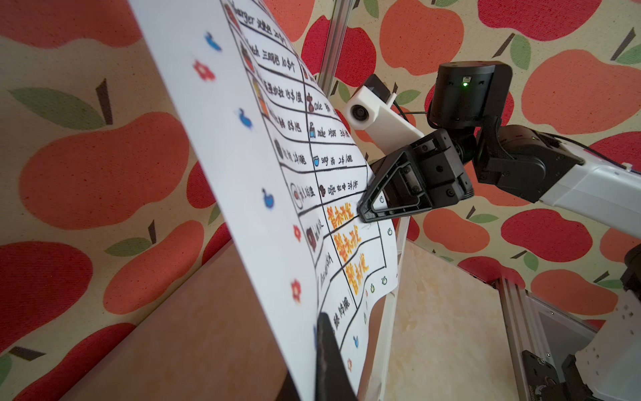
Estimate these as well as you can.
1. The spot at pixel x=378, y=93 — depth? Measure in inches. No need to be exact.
The depth is 9 inches.
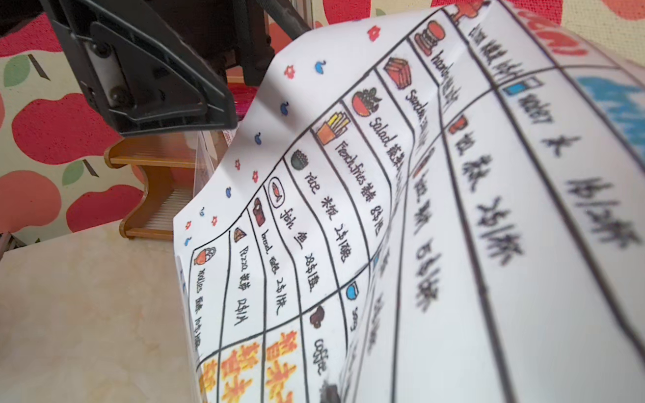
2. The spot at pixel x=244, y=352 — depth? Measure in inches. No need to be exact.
The depth is 6 inches.
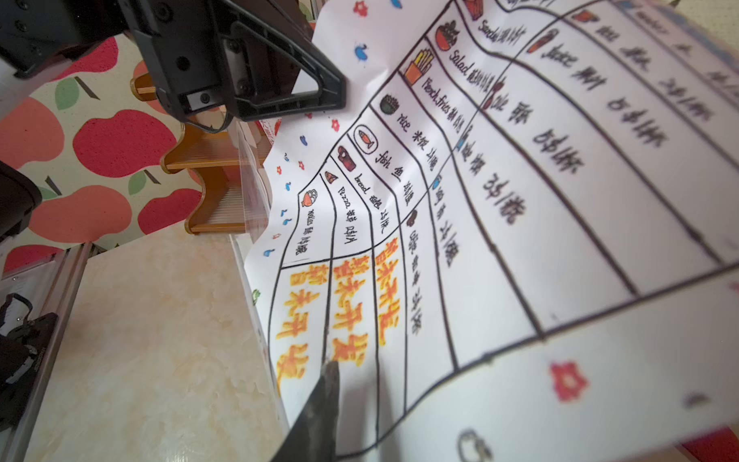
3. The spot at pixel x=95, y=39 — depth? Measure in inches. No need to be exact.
The depth is 6 inches.
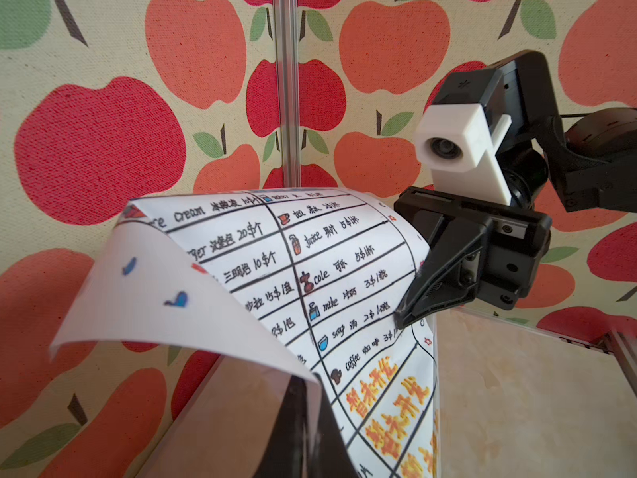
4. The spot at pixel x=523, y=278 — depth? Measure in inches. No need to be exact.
The depth is 7 inches.
